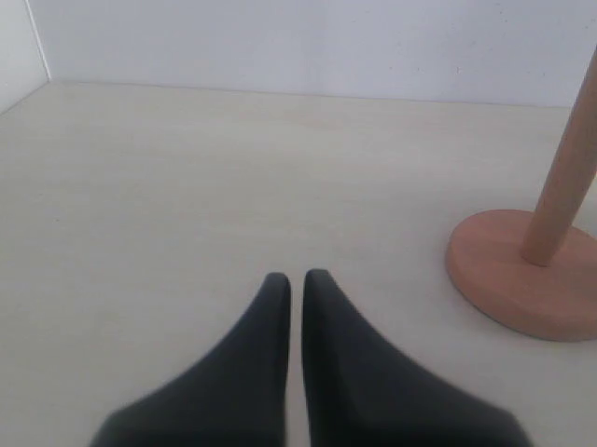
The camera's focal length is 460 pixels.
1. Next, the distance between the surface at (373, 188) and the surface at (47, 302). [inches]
12.4 inches
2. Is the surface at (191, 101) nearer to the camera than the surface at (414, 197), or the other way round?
the surface at (414, 197)
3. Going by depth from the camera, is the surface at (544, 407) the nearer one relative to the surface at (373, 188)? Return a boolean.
true
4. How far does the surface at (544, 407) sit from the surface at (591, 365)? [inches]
2.1 inches
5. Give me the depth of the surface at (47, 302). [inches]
14.0 inches
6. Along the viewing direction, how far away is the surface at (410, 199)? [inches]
18.4 inches
